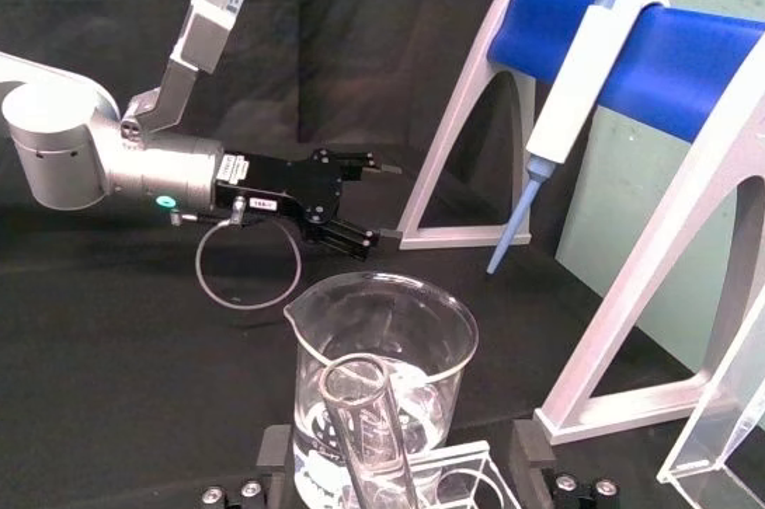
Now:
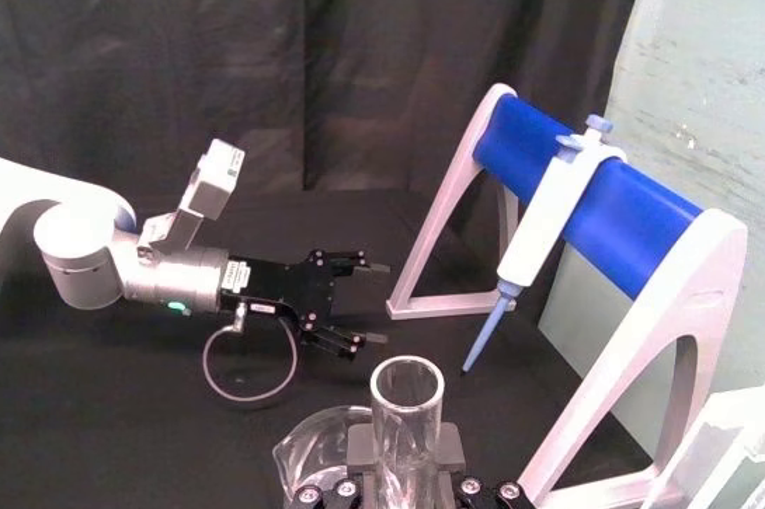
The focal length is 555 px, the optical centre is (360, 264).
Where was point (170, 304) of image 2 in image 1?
[158, 200]
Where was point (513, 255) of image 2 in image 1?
[543, 126]
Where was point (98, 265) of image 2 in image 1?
[77, 149]
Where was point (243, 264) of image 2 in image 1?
[240, 158]
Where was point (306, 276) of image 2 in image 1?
[311, 172]
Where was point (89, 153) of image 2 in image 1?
hidden
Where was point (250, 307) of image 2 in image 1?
[249, 203]
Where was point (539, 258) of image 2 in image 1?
[574, 128]
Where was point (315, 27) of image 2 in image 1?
out of view
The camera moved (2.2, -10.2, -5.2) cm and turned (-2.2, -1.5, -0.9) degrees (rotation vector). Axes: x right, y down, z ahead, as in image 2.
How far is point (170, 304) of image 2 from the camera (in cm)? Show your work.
In image 1: (158, 200)
Lens distortion: small
Corrected for the turn = (158, 200) rotated by (2.2, 1.5, 0.9) degrees = (174, 176)
Parallax in y = 176 − 304 = -128 px
Pixels from centre = 176 − 264 = -88 px
Depth = (focal length × move down − pixels from centre × move ahead) / parallax = (555 × (-10.2) − (-88) × (-5.2)) / (-128) = (-5661 − 457.6) / (-128) = -6118.6 / (-128) = 47.8 cm
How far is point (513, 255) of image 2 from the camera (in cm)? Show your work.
In image 1: (543, 126)
Lens distortion: small
Corrected for the turn = (543, 126) rotated by (2.2, 1.5, 0.9) degrees = (564, 105)
Parallax in y = 105 − 255 = -150 px
Pixels from centre = 105 − 264 = -159 px
Depth = (focal length × move down − pixels from centre × move ahead) / parallax = (555 × (-10.2) − (-159) × (-5.2)) / (-150) = (-5661 − 826.8) / (-150) = -6487.8 / (-150) = 43.3 cm
